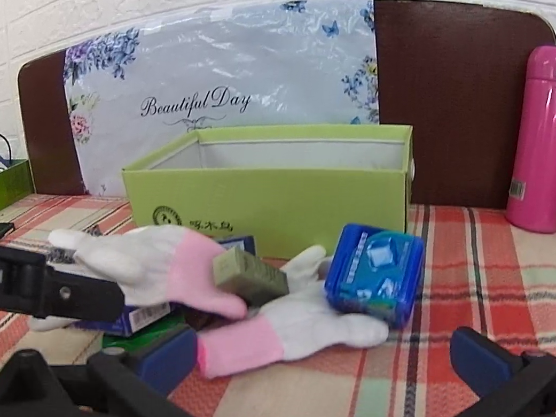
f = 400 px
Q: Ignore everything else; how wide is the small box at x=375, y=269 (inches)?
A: 2.4 inches
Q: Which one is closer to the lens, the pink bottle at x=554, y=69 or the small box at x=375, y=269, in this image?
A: The small box
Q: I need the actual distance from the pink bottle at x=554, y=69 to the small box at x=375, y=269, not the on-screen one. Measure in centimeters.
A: 28.8 centimeters
